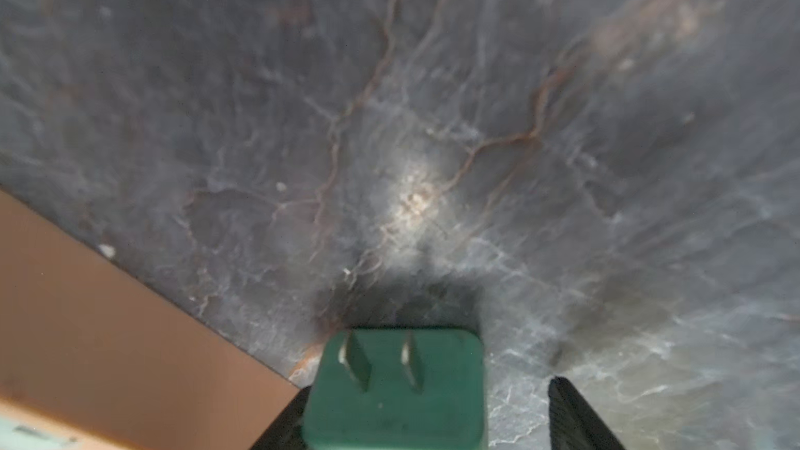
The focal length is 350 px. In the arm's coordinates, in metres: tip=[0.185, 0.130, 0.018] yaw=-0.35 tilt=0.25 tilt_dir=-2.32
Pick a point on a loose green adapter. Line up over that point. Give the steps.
Loose green adapter: at (401, 432)
Where the gripper would land: (436, 415)
Error right in the image ≈ -0.006 m
Error up in the image ≈ 0.021 m, ignoring height (the point only appears below the landing spot because of the viewpoint)
Image right, in the arm's axes = (cos(yaw), sin(yaw)) = (cos(-0.35), sin(-0.35)) = (0.939, -0.343)
Image up, in the arm's axes = (-sin(yaw), cos(yaw)) = (0.343, 0.939)
Move = error right × image right + error up × image up = -0.006 × (0.939, -0.343) + 0.021 × (0.343, 0.939) = (0.002, 0.022) m
New position = tip + move = (0.185, 0.130) + (0.002, 0.022) = (0.187, 0.152) m
Distance to move = √(0.002² + 0.022²) = 0.022 m
Lined up already (within 0.02 m)? 0.022 ≥ 0.02, so no
